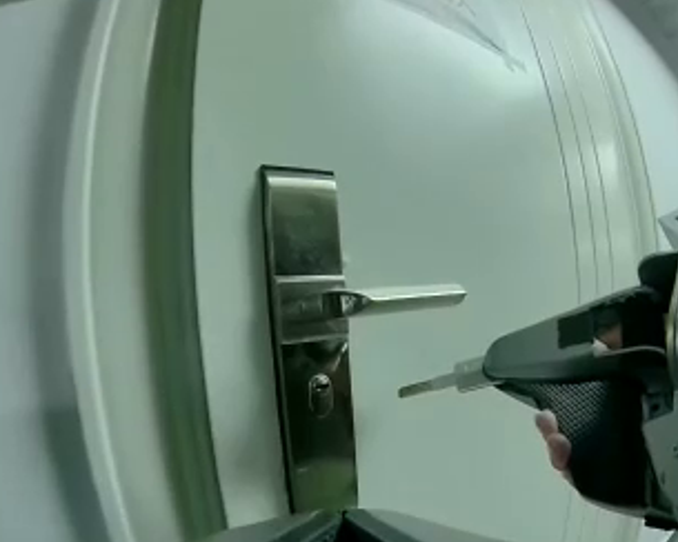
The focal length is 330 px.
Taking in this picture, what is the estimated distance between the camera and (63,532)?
0.645 feet

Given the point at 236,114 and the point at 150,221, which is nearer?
the point at 150,221

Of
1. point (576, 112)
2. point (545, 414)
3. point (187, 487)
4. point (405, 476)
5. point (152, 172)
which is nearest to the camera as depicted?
point (545, 414)

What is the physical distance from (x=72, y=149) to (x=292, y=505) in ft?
1.254

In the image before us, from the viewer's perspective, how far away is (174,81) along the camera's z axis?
0.294 meters

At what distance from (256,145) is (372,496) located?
0.365m

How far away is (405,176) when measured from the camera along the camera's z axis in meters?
0.367

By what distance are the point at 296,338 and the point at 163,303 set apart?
0.117 m

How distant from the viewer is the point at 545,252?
1.517 feet

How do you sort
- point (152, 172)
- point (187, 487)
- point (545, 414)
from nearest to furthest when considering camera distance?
point (545, 414) → point (187, 487) → point (152, 172)

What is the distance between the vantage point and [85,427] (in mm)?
222

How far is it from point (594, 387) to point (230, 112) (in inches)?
13.75

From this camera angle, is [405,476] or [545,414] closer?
[545,414]

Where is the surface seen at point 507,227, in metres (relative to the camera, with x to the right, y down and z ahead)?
(0.223, -0.064, 0.428)

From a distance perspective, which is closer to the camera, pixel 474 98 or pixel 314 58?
pixel 314 58

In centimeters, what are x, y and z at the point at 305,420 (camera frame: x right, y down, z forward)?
(-3.0, 13.1, 27.3)

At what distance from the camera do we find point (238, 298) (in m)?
0.276

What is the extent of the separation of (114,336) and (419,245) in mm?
305

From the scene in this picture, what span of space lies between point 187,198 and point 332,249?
0.134 metres

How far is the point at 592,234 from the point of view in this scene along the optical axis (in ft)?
1.772

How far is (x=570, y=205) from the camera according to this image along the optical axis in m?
0.514

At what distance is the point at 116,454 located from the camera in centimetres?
22.1

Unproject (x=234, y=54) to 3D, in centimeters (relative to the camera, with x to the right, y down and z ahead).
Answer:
(-10.0, -21.9, 31.2)
